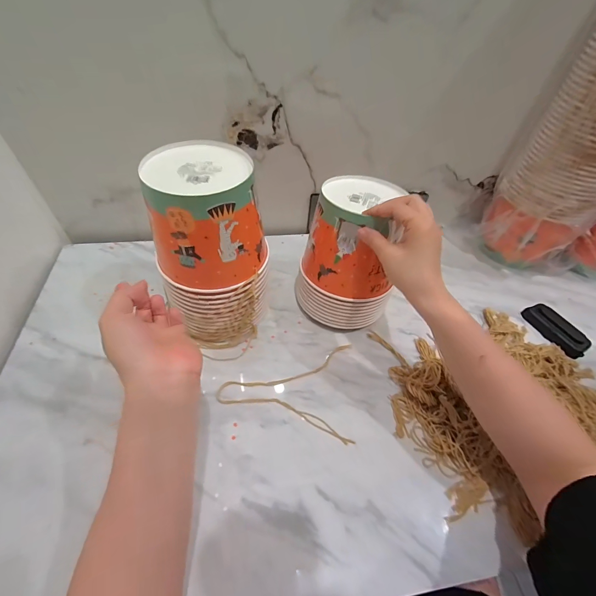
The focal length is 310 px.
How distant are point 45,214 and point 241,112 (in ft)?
1.324

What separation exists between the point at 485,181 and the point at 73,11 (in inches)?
34.94

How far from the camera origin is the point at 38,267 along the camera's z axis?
55.5 cm

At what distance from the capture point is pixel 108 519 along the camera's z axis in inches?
9.45

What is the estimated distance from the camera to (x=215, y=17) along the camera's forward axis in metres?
0.410

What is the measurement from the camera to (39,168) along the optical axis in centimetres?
54.3

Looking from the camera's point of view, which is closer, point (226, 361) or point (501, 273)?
point (226, 361)

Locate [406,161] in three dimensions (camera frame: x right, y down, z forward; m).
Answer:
(0.222, -0.278, 0.626)

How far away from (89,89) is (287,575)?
0.880 m

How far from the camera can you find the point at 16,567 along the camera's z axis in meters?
0.322

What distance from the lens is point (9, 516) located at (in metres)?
0.343

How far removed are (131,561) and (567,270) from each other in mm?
875

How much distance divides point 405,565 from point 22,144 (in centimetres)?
83.6

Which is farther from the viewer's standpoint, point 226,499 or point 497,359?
point 226,499

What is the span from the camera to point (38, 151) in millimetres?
548

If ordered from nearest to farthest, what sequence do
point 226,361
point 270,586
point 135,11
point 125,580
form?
point 125,580, point 270,586, point 226,361, point 135,11

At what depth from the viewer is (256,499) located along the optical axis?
1.213ft

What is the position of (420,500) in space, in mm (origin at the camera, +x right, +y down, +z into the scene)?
(152, 251, 380)

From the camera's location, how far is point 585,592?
0.268 m

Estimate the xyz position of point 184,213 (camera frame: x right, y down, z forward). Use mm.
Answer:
(-124, -91, 333)

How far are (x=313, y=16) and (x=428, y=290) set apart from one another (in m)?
0.411

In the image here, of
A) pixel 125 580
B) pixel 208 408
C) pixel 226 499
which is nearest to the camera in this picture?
pixel 125 580
